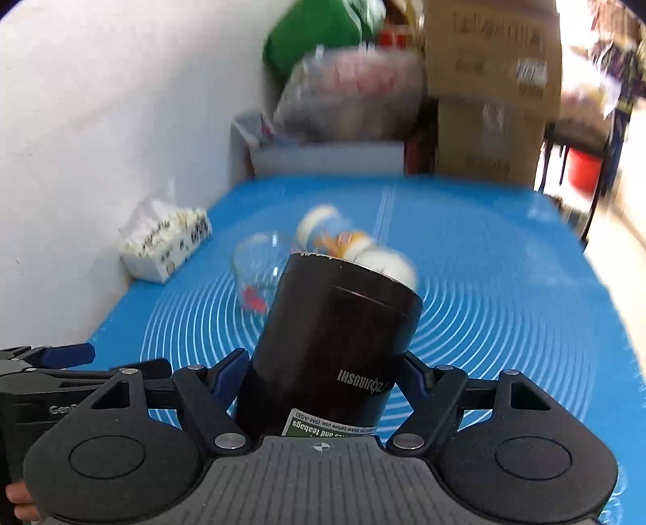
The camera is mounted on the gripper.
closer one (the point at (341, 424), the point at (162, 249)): The point at (341, 424)
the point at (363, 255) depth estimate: 0.282m
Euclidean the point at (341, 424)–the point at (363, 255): 0.199m
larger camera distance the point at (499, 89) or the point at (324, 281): The point at (499, 89)
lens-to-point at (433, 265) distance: 0.352m
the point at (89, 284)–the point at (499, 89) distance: 0.729m
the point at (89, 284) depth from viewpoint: 0.341m
